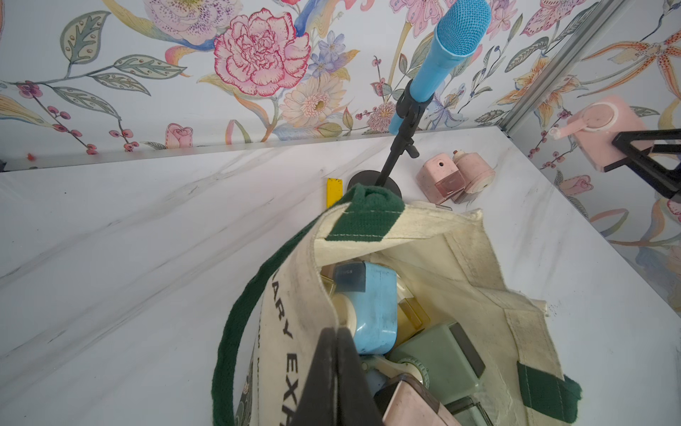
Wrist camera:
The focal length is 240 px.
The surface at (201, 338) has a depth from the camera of 11.7 inches.
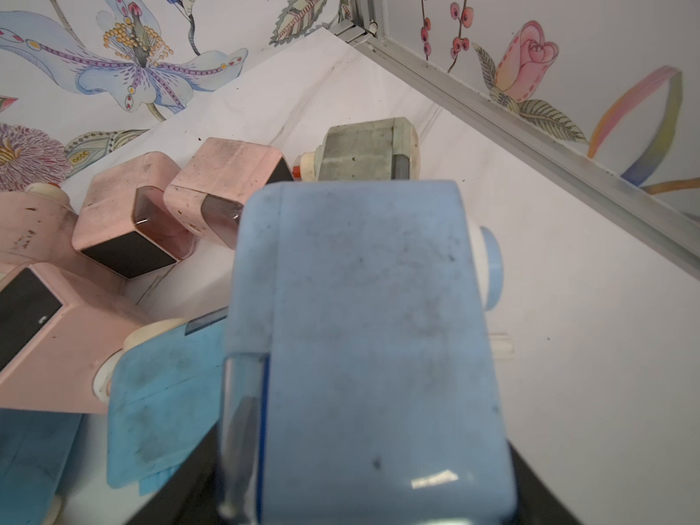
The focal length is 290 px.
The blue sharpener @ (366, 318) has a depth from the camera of 2.7 inches.
